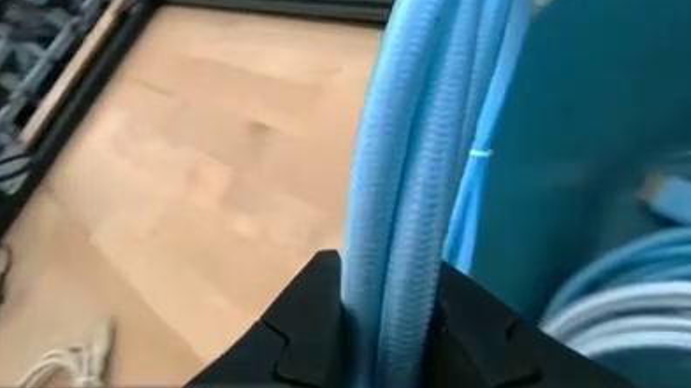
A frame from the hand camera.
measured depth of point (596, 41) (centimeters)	24
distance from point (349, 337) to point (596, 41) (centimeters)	21
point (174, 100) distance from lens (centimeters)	64
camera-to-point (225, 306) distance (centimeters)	44
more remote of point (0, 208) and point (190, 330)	point (0, 208)
